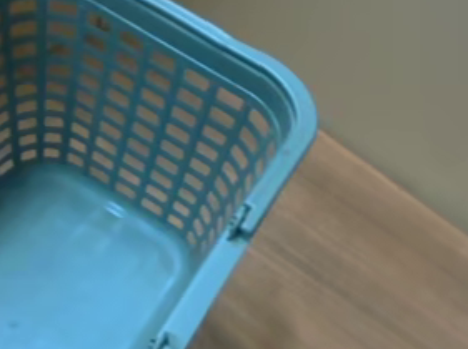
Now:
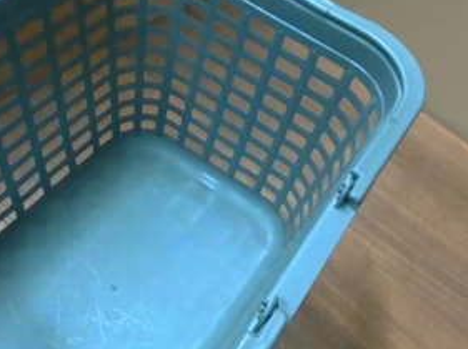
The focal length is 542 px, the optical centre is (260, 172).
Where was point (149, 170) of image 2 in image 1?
[52, 199]
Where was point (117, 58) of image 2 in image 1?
[15, 87]
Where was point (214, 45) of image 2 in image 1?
[116, 75]
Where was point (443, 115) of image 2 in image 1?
[347, 136]
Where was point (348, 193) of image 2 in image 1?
[240, 225]
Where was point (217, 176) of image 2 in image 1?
[123, 205]
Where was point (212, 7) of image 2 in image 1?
[112, 38]
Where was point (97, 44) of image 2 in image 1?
out of view
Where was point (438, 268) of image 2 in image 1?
[344, 288]
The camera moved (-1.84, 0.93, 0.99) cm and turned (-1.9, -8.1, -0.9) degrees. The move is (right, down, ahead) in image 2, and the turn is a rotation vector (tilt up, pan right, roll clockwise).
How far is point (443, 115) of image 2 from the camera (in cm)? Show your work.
In image 1: (347, 136)
Lens distortion: small
With the camera's turn undone = (347, 136) rotated by (1.9, 8.1, 0.9) degrees = (429, 118)
Shift in x = 429 - 443 = -14 px
Pixels from centre = 429 - 260 = 169 px
Depth = (focal length × move right - pixels from centre × move ahead) / shift = (542 × (-1.84) - 169 × 0.99) / (-14) = (-997.28 - 167.31) / (-14) = -1164.59 / (-14) = 83.2 cm
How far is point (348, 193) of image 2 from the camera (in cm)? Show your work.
In image 1: (240, 225)
Lens distortion: small
With the camera's turn undone = (240, 225) rotated by (1.9, 8.1, 0.9) degrees = (316, 207)
Shift in x = 316 - 348 = -32 px
Pixels from centre = 316 - 260 = 56 px
Depth = (focal length × move right - pixels from centre × move ahead) / shift = (542 × (-1.84) - 56 × 0.99) / (-32) = (-997.28 - 55.44) / (-32) = -1052.72 / (-32) = 32.9 cm
